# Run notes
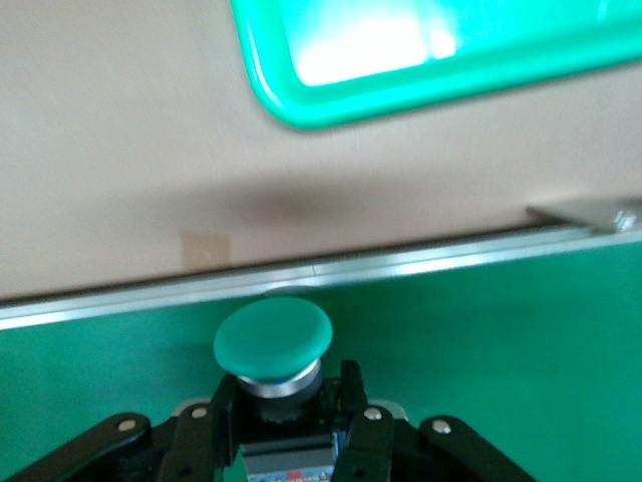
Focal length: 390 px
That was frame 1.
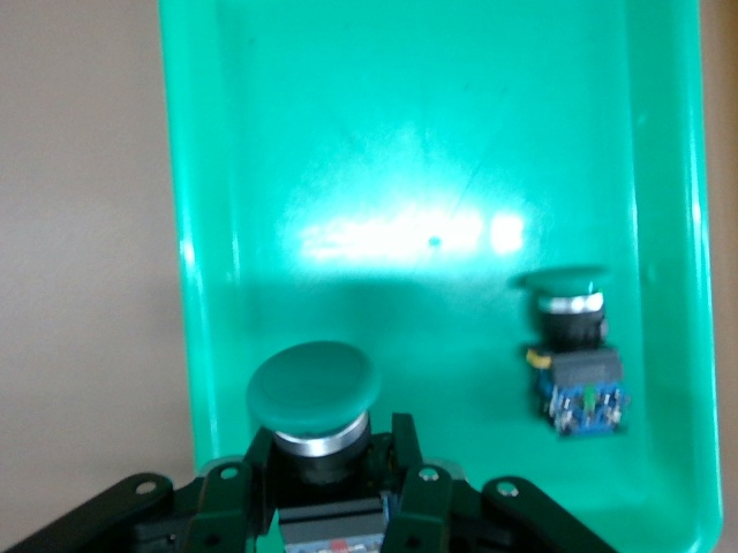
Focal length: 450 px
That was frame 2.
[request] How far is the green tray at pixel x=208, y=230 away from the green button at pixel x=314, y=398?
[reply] 13.3cm
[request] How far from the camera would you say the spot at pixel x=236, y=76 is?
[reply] 23.7cm
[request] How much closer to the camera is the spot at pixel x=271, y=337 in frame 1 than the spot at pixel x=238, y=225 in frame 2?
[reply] 11.1cm
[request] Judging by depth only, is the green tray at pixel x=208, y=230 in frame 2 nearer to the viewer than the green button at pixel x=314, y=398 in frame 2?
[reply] no
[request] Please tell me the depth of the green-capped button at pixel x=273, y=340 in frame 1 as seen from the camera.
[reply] 12.6cm
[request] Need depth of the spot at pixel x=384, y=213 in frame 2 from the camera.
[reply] 23.6cm
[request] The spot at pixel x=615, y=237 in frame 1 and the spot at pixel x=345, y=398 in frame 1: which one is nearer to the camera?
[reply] the spot at pixel x=345, y=398 in frame 1
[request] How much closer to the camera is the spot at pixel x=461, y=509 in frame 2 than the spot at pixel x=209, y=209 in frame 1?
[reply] 11.5cm
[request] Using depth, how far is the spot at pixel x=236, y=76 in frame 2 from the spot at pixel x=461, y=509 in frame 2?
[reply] 22.9cm
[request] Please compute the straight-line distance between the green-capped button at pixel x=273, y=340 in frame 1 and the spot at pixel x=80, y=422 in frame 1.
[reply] 12.0cm
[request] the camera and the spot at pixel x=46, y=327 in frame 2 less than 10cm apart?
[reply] no
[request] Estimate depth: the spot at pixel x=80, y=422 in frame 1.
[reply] 17.8cm
